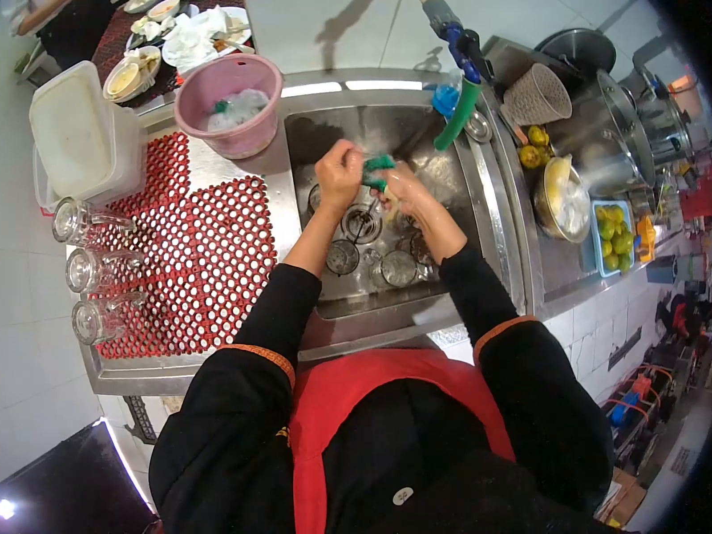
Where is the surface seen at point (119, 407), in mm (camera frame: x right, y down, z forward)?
(-1461, 908, 1068)

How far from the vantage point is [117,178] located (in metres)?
0.302

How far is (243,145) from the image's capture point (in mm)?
376

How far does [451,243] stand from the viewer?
1.221ft

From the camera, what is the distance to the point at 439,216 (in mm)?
378

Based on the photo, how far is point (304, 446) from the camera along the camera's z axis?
183mm

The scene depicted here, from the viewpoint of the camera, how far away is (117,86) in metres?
0.353

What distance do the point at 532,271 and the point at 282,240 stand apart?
513mm

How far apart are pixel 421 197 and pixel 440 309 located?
226 mm

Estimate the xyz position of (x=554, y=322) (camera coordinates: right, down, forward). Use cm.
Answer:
(139.0, 37.2, 150.1)

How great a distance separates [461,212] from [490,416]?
0.483 meters

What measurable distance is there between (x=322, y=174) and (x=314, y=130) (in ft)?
0.890

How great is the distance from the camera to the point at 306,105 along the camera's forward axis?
47.0 centimetres

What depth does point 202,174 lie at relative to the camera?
433 mm

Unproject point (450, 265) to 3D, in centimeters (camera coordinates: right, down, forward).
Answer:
(13.6, -0.2, 37.7)

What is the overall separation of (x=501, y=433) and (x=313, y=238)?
0.328 meters

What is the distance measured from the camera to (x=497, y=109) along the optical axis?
1.624 ft

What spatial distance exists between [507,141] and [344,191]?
1.381ft
